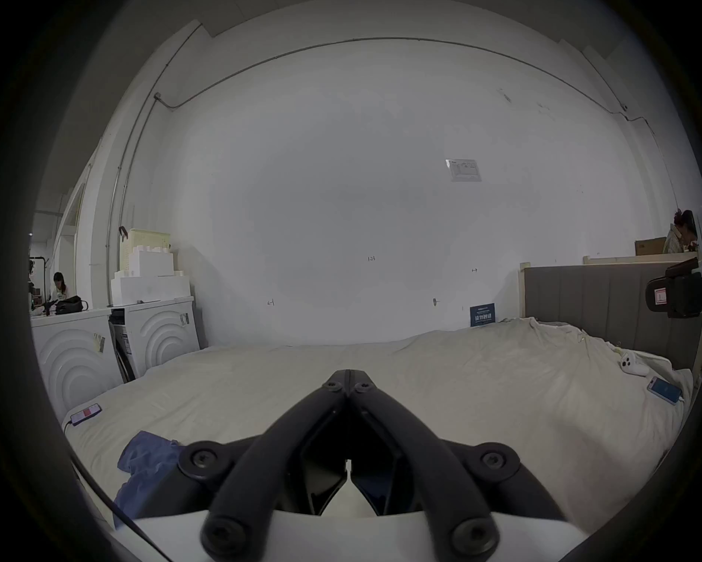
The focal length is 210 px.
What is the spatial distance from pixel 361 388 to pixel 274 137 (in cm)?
166.8

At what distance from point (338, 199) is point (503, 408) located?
1234mm

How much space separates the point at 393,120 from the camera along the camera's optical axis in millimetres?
1135

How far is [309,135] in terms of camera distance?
1.20 meters

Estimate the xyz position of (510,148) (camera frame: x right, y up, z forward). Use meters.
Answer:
(1.156, 0.957, 1.035)

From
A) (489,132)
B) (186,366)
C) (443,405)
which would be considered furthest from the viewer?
(489,132)

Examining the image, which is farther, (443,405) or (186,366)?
(186,366)

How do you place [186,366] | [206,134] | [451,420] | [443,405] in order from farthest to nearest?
[206,134]
[186,366]
[443,405]
[451,420]

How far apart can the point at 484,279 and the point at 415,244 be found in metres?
0.48

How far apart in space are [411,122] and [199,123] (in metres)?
1.98

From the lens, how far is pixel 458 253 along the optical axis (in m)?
1.12

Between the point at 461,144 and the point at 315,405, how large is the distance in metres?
1.59

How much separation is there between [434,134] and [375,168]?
495 millimetres

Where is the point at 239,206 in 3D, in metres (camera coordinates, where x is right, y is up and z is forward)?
(-0.764, 0.508, 1.263)

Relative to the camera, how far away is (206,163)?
1299 mm

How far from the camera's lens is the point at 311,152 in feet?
3.94

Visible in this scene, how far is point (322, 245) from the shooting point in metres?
1.21

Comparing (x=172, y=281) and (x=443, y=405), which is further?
(x=172, y=281)

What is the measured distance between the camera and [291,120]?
1.21 metres

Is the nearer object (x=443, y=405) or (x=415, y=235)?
(x=443, y=405)

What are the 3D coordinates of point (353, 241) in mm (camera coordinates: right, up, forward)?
(16, 227, 1187)

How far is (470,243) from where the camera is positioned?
3.651ft

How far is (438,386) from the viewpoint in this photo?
555 millimetres
